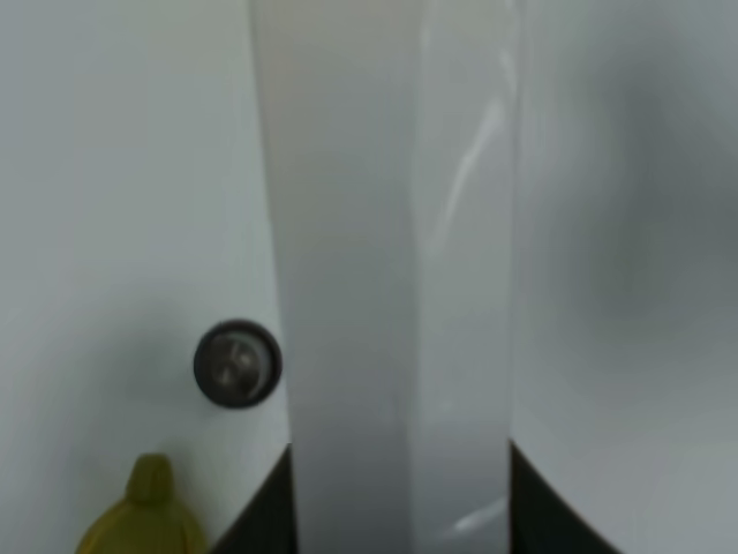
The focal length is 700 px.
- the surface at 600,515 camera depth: 254 millimetres
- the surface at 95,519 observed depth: 239 millimetres
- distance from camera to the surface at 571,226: 267 millimetres
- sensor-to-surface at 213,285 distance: 251 millimetres
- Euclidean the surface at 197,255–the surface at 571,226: 139 millimetres
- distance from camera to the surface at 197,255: 252 millimetres
